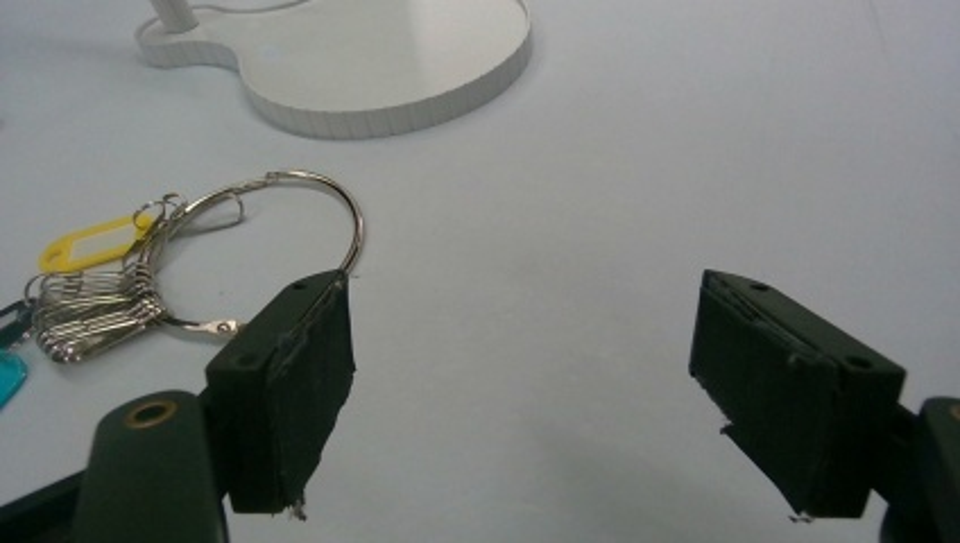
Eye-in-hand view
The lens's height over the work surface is 14.3 centimetres.
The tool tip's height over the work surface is 5.1 centimetres.
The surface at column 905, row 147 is 0.0 centimetres above the work surface.
